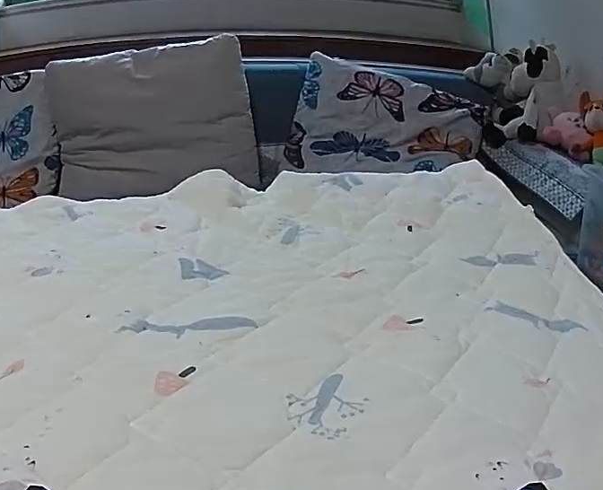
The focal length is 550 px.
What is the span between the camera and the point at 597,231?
1.171 meters

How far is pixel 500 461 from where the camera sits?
290 millimetres

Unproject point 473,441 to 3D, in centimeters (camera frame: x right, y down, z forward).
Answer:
(10.4, 11.4, 30.5)

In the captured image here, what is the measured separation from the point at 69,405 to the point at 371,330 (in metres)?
0.224

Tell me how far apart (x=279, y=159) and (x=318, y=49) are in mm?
585

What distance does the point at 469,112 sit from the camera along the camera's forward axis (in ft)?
5.629

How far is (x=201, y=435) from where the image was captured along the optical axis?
30.1cm

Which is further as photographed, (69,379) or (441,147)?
(441,147)

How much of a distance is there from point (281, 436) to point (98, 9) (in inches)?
90.28

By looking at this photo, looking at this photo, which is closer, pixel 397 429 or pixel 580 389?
pixel 397 429

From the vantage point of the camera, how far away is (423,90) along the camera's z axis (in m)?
1.697

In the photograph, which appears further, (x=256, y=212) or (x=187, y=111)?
(x=187, y=111)

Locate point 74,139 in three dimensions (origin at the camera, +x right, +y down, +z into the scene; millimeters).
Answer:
(-672, -335, 1544)

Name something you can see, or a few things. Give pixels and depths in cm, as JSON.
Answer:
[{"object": "quilt", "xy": [239, 353], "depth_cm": 37.6}]

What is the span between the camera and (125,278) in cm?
46.5

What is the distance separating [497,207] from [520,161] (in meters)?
1.081

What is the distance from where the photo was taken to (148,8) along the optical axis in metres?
2.148

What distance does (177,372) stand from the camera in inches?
13.93
